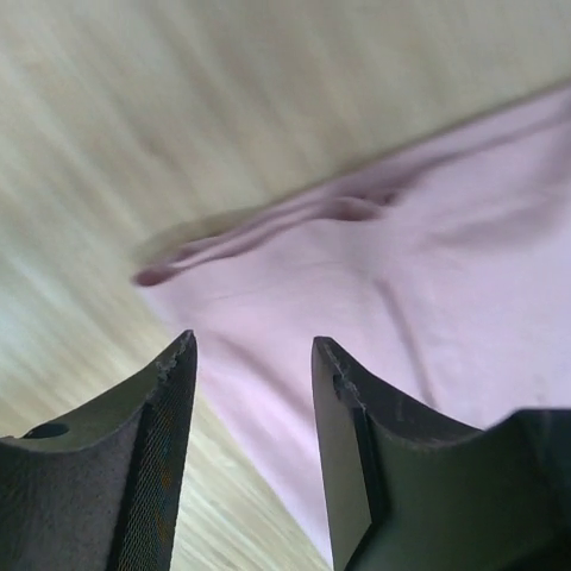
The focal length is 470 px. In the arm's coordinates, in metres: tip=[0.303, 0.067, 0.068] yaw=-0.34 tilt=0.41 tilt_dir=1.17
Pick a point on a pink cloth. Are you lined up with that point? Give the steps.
Pink cloth: pixel (474, 264)
Where the gripper would land: (254, 268)
Gap right in the picture ≈ 0.093 m
Gap up in the picture ≈ 0.003 m
Picture right, in the arm's axes = (cos(yaw), sin(yaw)) = (cos(-0.34), sin(-0.34)) = (0.943, -0.333)
Picture up, in the arm's axes = (-sin(yaw), cos(yaw)) = (0.333, 0.943)
Move = gap right × picture right + gap up × picture up = 0.093 × (0.943, -0.333) + 0.003 × (0.333, 0.943) = (0.089, -0.028) m
New position = tip + move = (0.303, 0.067) + (0.089, -0.028) = (0.392, 0.039) m
Length of the move = √(0.089² + (-0.028)²) = 0.093 m
Lined up (within 0.02 m)? 0.093 ≥ 0.02, so no
